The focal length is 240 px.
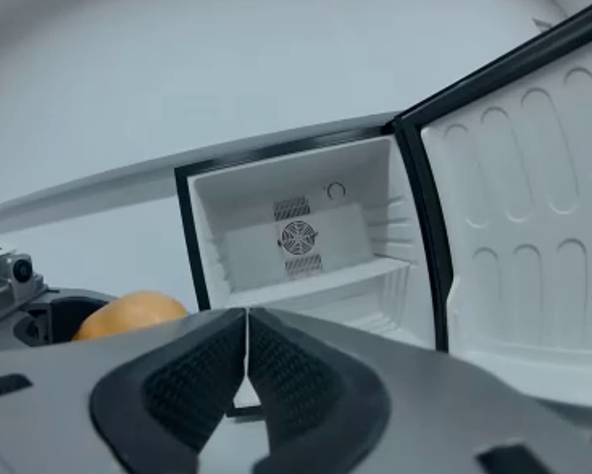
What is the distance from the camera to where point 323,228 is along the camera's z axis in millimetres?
624

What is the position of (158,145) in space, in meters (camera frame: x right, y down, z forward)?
(-0.574, -0.378, 0.866)

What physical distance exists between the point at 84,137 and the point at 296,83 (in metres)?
1.042

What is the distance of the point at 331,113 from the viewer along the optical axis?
0.982m

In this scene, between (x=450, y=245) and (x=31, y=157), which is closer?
(x=450, y=245)

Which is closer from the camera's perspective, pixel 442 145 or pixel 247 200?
pixel 442 145

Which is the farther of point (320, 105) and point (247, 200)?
point (320, 105)

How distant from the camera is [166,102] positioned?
858 mm

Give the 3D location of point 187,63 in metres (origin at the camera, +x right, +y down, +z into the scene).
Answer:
(-0.475, -0.797, 0.862)

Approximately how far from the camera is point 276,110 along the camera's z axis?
941 millimetres

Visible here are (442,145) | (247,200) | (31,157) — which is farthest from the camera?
(31,157)

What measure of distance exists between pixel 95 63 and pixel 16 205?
91.6cm

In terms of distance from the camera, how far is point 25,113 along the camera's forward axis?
0.713 meters

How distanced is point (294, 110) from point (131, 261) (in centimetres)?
98.3

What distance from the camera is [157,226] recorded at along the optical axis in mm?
931

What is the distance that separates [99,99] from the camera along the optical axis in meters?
0.796

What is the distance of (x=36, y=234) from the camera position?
821 millimetres

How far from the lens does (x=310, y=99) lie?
3.166ft

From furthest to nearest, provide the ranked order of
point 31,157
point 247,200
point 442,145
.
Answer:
point 31,157 > point 247,200 > point 442,145

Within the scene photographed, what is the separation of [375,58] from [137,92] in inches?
46.77

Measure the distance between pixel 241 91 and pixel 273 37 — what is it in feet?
1.148

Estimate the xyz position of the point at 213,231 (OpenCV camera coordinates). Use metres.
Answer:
(-0.160, -0.008, 0.458)

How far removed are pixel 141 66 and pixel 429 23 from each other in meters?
1.741
